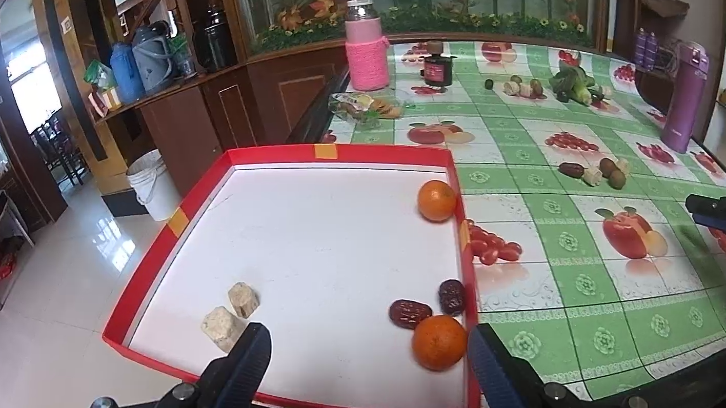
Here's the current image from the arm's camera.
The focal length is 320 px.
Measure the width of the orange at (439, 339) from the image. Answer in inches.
1.3 inches
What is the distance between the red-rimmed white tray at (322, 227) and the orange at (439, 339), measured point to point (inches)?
5.8 inches
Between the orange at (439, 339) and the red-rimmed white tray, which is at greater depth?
the red-rimmed white tray
